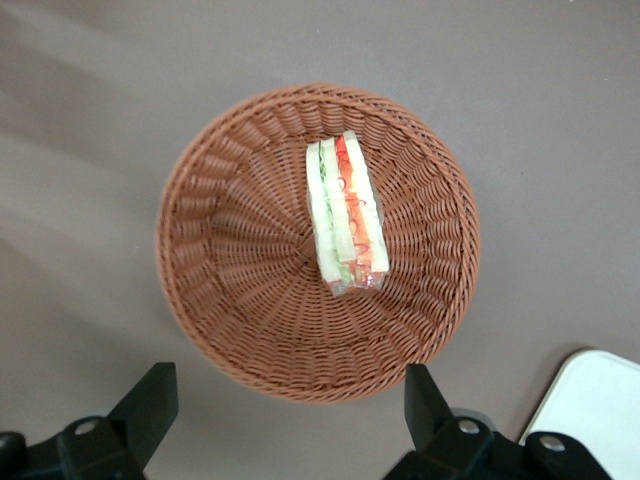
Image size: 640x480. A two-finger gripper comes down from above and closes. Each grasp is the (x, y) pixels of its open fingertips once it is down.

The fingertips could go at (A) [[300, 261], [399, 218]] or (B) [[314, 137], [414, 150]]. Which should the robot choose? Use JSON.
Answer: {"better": "A", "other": "slips"}

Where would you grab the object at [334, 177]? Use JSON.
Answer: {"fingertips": [[302, 235], [394, 221]]}

